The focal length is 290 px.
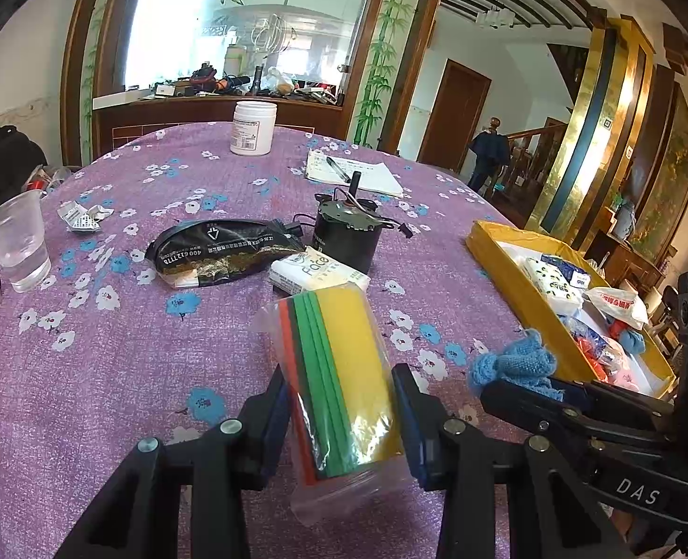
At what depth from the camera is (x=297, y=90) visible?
1.079m

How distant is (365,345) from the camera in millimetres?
116

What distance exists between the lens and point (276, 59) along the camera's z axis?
1.019m

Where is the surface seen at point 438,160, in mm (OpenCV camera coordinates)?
(1675, -2154, 4685)

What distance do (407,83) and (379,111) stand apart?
21.7 centimetres

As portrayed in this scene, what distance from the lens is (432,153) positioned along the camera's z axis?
461.8 cm

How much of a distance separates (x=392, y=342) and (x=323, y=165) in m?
0.425

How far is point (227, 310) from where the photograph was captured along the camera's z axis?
0.194 metres

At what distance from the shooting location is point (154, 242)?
0.627ft

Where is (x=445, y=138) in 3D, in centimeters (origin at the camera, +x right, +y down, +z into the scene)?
(178.1, -250.1, 446.1)

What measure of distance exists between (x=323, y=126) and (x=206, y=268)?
3.769 ft

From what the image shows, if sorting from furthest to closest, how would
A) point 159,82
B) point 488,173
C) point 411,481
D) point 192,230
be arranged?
point 488,173 > point 159,82 > point 192,230 > point 411,481

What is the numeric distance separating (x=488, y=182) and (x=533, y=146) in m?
0.914

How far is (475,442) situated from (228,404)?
0.126 metres

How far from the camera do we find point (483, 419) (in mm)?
163

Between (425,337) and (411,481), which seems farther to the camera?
(425,337)

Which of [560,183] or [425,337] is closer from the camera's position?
[425,337]

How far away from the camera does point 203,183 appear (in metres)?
0.369

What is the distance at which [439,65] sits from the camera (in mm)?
3618

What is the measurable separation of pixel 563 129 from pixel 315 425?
4014mm

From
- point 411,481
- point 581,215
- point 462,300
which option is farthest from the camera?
point 581,215

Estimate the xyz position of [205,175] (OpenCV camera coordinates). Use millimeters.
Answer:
(-217, -167, 398)

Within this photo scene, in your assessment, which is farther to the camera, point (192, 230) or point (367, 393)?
point (192, 230)
